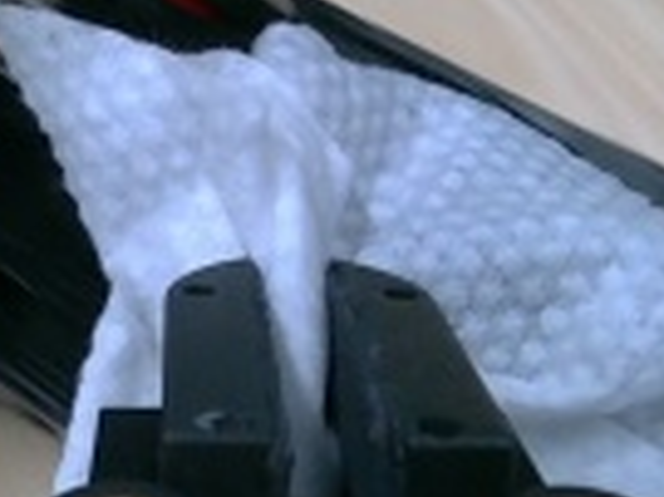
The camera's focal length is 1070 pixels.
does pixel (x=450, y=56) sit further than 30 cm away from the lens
Nope
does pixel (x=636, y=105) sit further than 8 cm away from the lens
Yep
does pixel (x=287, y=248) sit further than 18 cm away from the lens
Nope
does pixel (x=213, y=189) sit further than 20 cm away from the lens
Nope
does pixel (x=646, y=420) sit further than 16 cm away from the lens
Nope
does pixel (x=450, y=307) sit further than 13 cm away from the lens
Nope
